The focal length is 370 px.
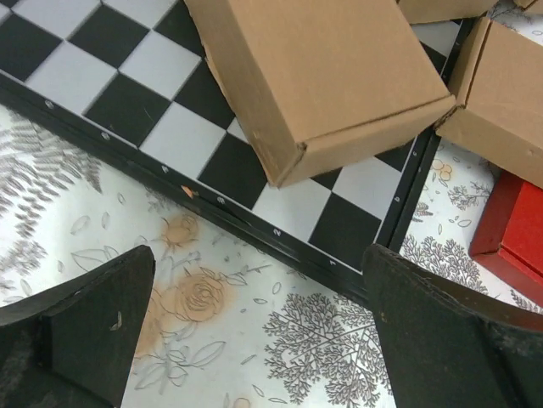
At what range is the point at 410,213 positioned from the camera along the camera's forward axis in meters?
0.225

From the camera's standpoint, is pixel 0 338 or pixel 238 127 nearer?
pixel 0 338

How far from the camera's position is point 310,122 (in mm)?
169

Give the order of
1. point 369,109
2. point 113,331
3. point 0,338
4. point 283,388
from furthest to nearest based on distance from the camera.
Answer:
point 283,388, point 369,109, point 113,331, point 0,338

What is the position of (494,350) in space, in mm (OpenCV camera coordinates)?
(40, 27, 67)

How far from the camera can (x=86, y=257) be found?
0.196 metres

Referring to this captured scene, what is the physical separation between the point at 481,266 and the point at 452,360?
19.7 cm

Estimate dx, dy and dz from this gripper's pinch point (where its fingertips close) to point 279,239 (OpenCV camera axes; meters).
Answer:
(0.010, -0.001, 0.054)

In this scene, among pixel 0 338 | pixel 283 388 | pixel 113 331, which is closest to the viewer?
pixel 0 338

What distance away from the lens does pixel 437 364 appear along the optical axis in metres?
0.089

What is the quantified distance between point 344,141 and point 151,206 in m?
0.115

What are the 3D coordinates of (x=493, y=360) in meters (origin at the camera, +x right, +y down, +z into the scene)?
(0.040, 0.029, 0.067)

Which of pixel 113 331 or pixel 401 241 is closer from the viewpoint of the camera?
pixel 113 331

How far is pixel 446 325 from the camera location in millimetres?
84

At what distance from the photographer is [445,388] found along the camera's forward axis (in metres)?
0.085

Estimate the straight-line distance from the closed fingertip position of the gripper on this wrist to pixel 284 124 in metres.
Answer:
0.061

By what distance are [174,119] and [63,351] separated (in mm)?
153

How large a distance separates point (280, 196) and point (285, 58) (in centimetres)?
7.4

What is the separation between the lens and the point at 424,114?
18.4 cm

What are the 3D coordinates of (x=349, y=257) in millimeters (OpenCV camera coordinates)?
(44, 30, 209)

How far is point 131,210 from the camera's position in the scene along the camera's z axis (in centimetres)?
20.9

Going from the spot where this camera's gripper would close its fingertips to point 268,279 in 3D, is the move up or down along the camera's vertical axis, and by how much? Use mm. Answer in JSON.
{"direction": "down", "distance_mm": 24}

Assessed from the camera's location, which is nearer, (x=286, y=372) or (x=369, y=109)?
(x=369, y=109)

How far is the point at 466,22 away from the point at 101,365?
325mm

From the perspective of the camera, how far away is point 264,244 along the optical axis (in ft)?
0.657

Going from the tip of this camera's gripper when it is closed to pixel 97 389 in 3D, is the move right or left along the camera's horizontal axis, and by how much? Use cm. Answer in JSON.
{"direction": "left", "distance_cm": 4.2}

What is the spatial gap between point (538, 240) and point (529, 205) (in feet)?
0.078
